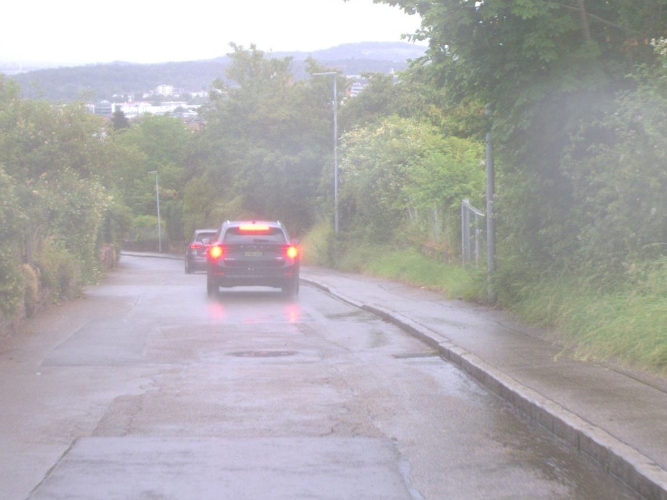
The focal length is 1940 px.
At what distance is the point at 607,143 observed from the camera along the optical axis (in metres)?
23.9

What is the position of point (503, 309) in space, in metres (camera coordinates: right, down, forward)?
(2.26, 0.79, 25.83)

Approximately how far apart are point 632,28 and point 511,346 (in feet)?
20.7

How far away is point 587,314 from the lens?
764 inches

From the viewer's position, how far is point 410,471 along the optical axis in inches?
441

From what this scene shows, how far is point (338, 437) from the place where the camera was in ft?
42.6

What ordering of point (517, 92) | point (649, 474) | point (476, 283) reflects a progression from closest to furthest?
1. point (649, 474)
2. point (517, 92)
3. point (476, 283)

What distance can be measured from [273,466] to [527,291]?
16.1 m

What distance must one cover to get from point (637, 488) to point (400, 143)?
40741 mm

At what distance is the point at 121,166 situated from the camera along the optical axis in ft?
121

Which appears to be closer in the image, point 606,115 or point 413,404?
point 413,404

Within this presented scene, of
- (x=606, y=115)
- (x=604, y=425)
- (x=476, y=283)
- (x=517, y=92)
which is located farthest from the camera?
(x=476, y=283)

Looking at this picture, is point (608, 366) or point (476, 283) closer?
point (608, 366)

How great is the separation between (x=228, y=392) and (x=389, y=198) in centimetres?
3824

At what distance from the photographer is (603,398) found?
13832 mm

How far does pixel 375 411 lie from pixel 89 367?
4.66 metres

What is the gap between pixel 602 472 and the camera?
1103cm

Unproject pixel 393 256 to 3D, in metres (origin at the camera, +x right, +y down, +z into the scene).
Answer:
(1.50, 0.16, 48.57)

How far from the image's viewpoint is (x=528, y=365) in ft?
55.8

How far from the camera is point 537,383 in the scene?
15256 millimetres

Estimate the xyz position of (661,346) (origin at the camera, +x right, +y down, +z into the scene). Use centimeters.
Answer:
(275, 81, 1625)

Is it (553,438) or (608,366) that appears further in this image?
(608,366)

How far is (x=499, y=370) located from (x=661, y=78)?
797 centimetres
